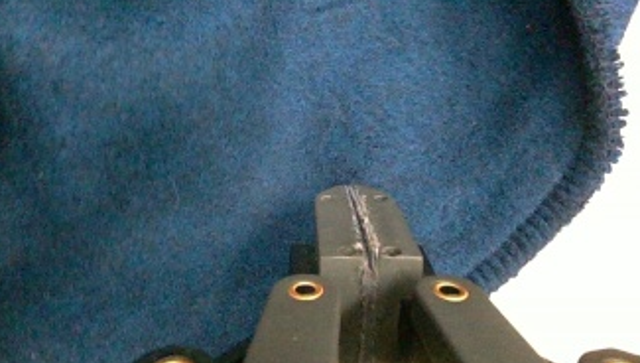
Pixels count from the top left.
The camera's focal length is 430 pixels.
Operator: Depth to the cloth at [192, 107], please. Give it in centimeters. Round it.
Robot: The camera is 11 centimeters from the cloth at [192, 107].
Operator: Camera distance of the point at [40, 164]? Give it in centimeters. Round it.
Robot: Close to 10 centimeters.
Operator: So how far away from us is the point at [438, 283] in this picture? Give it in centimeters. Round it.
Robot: 7 centimeters, roughly.
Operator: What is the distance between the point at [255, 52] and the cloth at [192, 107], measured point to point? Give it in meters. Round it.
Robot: About 0.02 meters apart.
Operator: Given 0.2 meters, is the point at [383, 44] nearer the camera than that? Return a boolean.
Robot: True
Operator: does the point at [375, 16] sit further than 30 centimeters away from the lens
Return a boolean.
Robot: False
